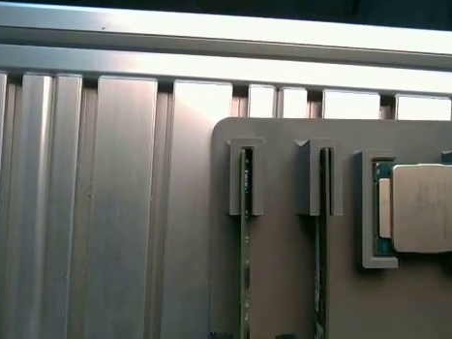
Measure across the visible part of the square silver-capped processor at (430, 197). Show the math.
Physical size: about 4.2 cm
Edge pixels: (430, 165), (430, 253)
Size in pixels = 253 - 165 = 88 px
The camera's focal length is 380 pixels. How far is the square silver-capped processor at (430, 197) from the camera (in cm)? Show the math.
Distance from the camera = focal length * physical size / size in pixels = 380 * 4.2 / 88 = 18.1 cm
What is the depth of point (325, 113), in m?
0.204
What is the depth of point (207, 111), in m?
0.202
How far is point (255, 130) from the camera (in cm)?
19.7
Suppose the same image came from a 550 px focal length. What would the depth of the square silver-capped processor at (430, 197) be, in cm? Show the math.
Distance from the camera = focal length * physical size / size in pixels = 550 * 4.2 / 88 = 26.2 cm
